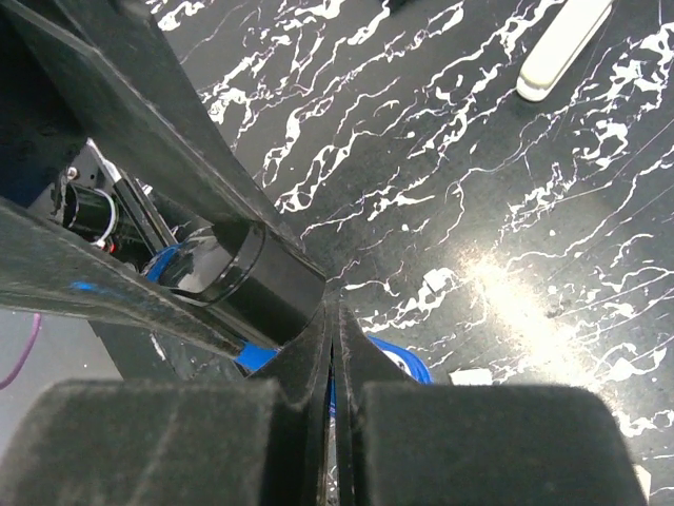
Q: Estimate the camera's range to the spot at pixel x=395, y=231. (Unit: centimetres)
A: 38.8 centimetres
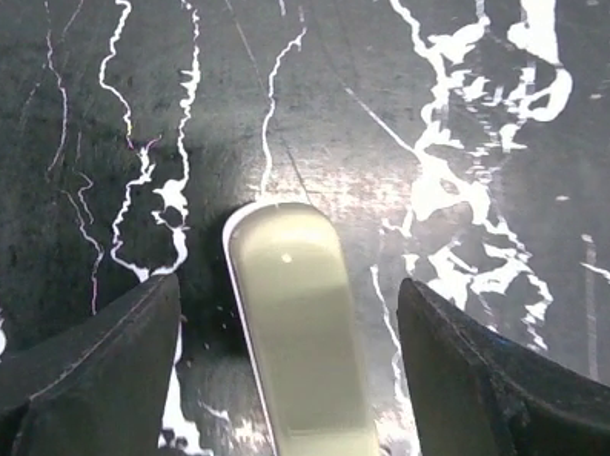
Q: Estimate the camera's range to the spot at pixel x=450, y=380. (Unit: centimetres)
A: 10.3 centimetres
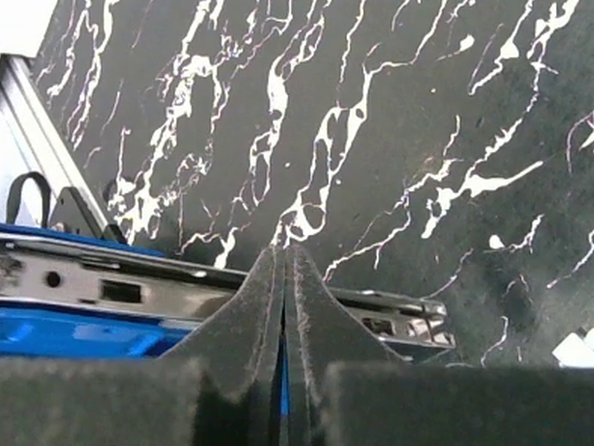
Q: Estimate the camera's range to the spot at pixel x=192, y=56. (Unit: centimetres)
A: 40.4 centimetres
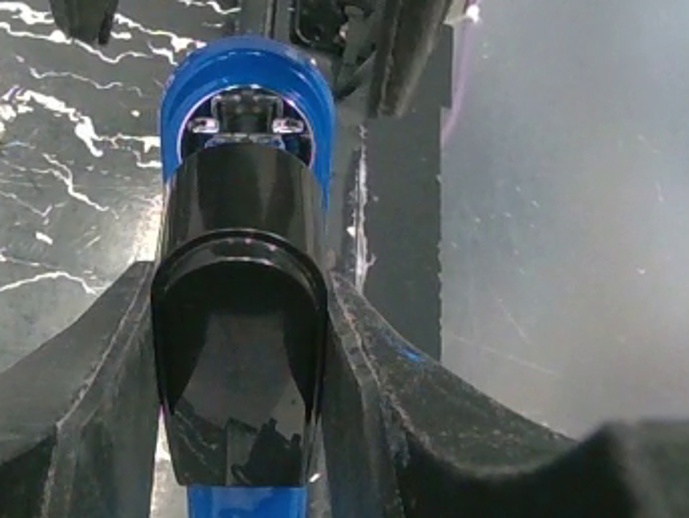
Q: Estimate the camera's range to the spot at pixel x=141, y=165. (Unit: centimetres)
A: 41.3 centimetres
